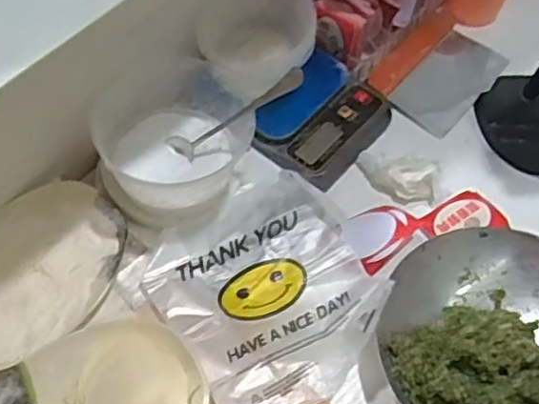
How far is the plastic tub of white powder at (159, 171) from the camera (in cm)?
62.5
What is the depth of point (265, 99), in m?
0.584
